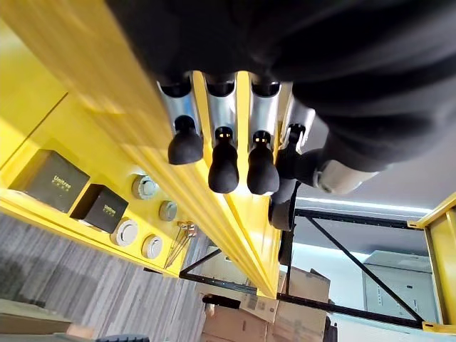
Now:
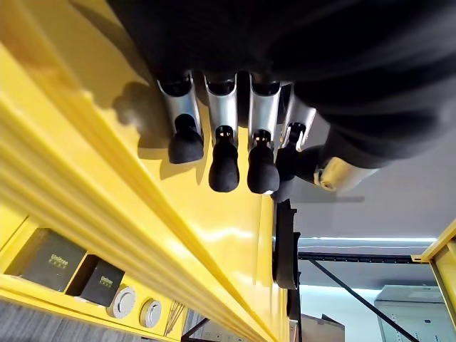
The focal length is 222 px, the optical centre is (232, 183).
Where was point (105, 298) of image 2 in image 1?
[108, 225]
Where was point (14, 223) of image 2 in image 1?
[16, 140]
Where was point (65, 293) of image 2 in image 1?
[69, 215]
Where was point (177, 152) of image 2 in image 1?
on the gripper
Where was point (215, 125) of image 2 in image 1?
on the gripper
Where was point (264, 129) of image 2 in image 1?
on the gripper
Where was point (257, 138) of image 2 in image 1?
on the gripper
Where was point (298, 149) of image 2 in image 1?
on the gripper
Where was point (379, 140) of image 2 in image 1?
on the gripper
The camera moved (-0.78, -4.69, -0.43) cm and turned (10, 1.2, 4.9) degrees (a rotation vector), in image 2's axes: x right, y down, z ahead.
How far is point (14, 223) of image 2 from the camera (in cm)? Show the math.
Match in image 1: (16, 140)
Lens distortion: small
With the camera's turn undone = (16, 140) rotated by (-10, -1.2, -4.9) degrees = (8, 198)
Disparity in y = 198 - 223 = -25 px
Pixels from centre = 198 - 183 = 15 px
Depth = (focal length × move down - pixels from centre × move ahead) / disparity = (222 × (-4.69) - 15 × (-0.43)) / (-25) = (-1041.18 - (-6.45)) / (-25) = -1034.73 / (-25) = 41.4 cm
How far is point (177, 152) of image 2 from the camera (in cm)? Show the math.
Match in image 1: it moves with the camera, so can't triangulate
Depth ≈ 8.4 cm
